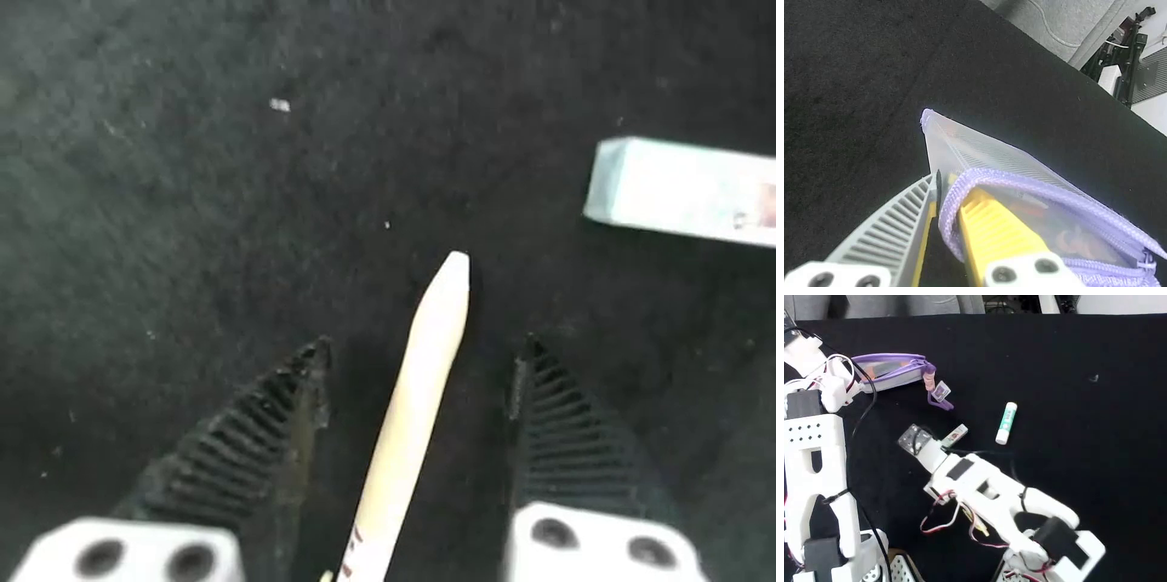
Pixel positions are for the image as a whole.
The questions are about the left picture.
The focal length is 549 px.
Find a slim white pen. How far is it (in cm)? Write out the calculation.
Position in the image: (443, 297)
Opposite edges: (388, 412), (434, 427)
Size in the image = √((434 − 388)² + (427 − 412)²) = 48 px
Real size ≈ 1.2 cm
Distance from the camera = focal length × real size ÷ size in the image = 549 × 1.2 ÷ 48 = 13.7 cm
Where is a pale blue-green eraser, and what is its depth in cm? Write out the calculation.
Position in the image: (679, 192)
Opposite edges: (678, 235), (691, 146)
Size in the image = √((691 − 678)² + (235 − 146)²) = 90 px
Real size ≈ 1.8 cm
Distance from the camera = focal length × real size ÷ size in the image = 549 × 1.8 ÷ 90 = 11.0 cm
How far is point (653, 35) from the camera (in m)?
0.121
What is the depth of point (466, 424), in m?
0.139
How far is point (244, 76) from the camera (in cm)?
12.6
